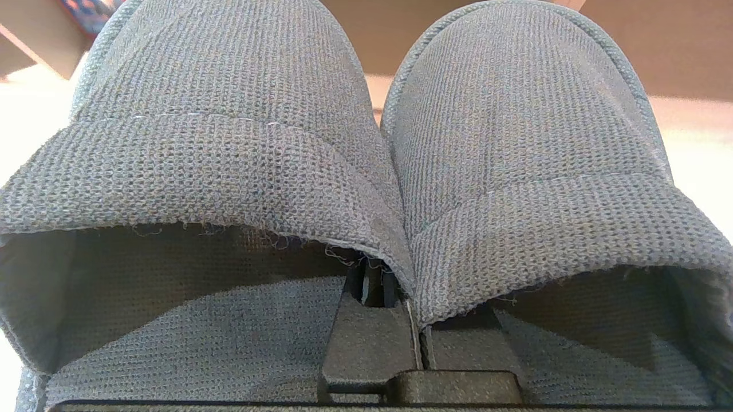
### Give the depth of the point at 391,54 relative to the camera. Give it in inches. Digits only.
27.6

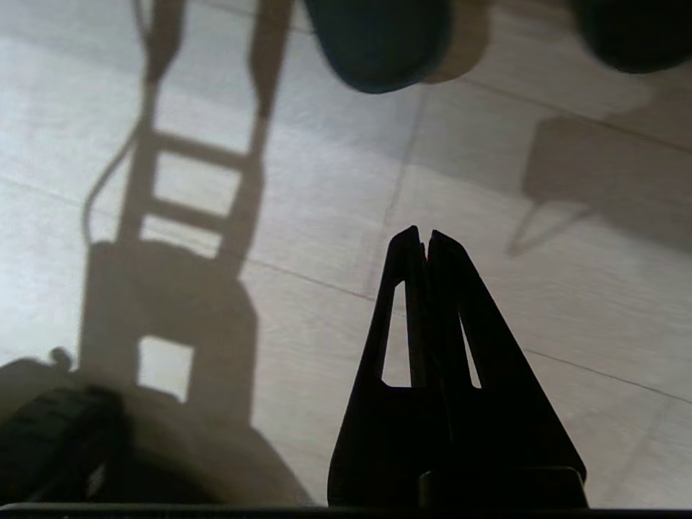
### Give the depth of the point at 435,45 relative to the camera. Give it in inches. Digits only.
9.8

